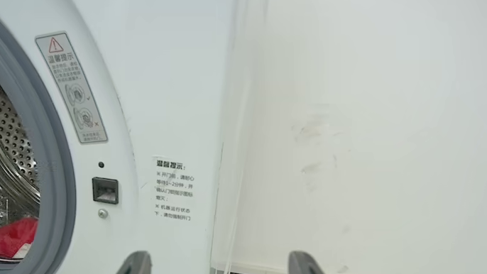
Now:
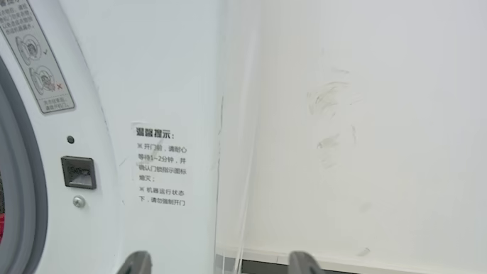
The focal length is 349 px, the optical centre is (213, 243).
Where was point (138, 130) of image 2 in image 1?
[158, 162]
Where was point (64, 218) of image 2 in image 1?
[88, 226]
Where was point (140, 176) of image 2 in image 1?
[157, 196]
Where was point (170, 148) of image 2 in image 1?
[182, 176]
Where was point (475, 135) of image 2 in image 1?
[443, 168]
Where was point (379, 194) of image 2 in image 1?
[357, 217]
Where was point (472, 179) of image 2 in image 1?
[440, 207]
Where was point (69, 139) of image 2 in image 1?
[100, 164]
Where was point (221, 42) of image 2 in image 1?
[223, 103]
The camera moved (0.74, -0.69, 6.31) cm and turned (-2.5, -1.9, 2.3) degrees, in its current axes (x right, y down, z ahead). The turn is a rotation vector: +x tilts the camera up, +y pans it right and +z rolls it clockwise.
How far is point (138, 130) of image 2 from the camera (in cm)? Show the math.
In image 1: (158, 162)
Lens distortion: small
Without the rotation = (158, 162) rotated by (2.5, 1.9, -2.3) degrees = (166, 148)
Parallax in x = 166 - 138 = 28 px
Pixels from centre = 166 - 213 = -47 px
Depth = (focal length * move right - pixels from centre * move ahead) / parallax = (349 * 0.74 - (-47) * 6.31) / 28 = (258.26 - (-296.57)) / 28 = 554.83 / 28 = 19.8 cm
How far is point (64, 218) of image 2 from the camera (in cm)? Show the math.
In image 1: (88, 226)
Lens distortion: small
Without the rotation = (88, 226) rotated by (2.5, 1.9, -2.3) degrees = (100, 216)
Parallax in x = 100 - 64 = 36 px
Pixels from centre = 100 - 213 = -113 px
Depth = (focal length * move right - pixels from centre * move ahead) / parallax = (349 * 0.74 - (-113) * 6.31) / 36 = (258.26 - (-713.03)) / 36 = 971.29 / 36 = 27.0 cm
